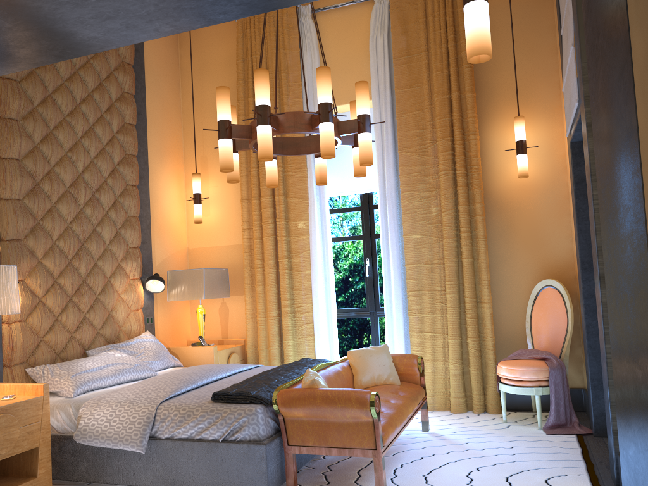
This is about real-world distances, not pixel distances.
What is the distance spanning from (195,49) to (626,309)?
5.97m

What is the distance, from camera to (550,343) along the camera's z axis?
4.63m

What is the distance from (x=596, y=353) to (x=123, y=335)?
3.87m

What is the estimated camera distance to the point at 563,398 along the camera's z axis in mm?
4301

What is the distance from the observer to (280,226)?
561 cm

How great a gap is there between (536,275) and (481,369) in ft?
3.17

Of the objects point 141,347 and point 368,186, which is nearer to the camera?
point 141,347

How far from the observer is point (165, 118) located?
599 cm

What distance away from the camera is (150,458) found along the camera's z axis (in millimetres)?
3366

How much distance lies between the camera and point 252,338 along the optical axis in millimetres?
5700

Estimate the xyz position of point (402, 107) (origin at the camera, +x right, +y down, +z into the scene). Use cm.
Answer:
(74, -139, 529)

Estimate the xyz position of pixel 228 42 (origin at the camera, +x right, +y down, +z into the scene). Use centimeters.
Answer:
(-104, -231, 611)

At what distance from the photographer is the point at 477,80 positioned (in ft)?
17.1

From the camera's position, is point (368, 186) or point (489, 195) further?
point (368, 186)

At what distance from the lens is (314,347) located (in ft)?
18.1

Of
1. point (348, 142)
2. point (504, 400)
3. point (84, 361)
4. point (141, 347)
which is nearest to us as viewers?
point (348, 142)

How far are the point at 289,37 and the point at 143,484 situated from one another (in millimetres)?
4327

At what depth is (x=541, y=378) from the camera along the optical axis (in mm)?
4285

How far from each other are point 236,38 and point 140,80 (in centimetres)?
110

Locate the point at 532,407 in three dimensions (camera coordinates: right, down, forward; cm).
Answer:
(179, 131, 482)

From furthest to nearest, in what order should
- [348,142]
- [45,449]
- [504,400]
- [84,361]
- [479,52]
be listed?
[504,400]
[84,361]
[348,142]
[45,449]
[479,52]

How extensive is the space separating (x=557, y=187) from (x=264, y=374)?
3.04 meters
